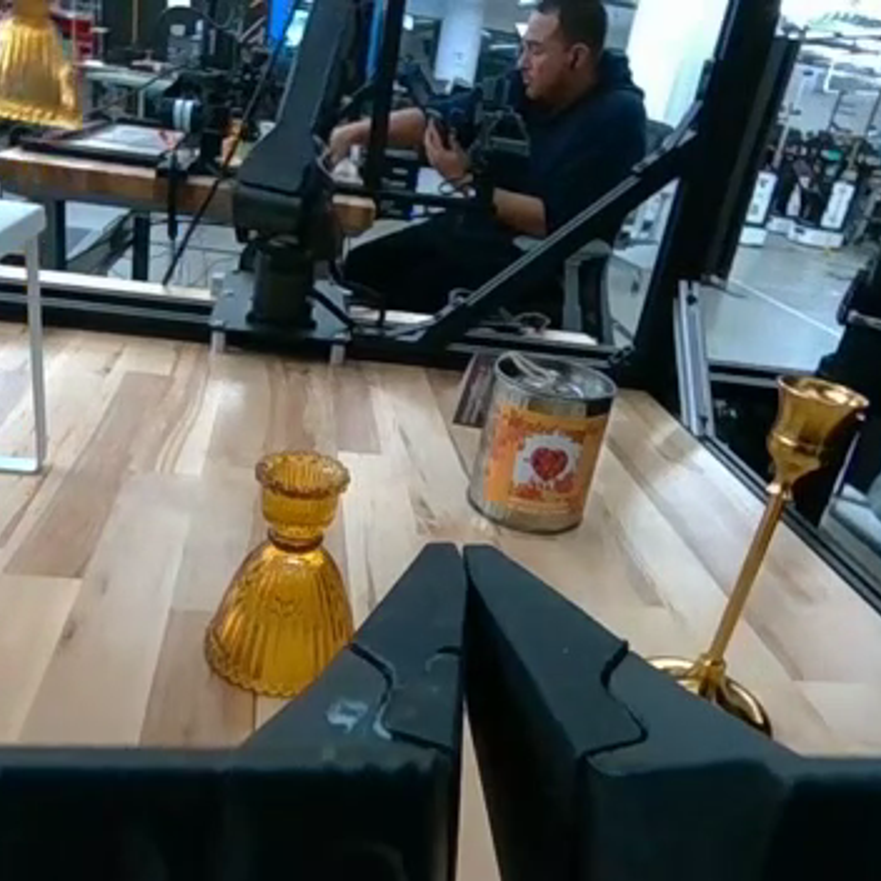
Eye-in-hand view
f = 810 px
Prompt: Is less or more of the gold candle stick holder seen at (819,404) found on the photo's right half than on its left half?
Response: More

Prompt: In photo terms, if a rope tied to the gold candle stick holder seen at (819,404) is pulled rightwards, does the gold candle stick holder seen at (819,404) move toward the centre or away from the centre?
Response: Away from the centre

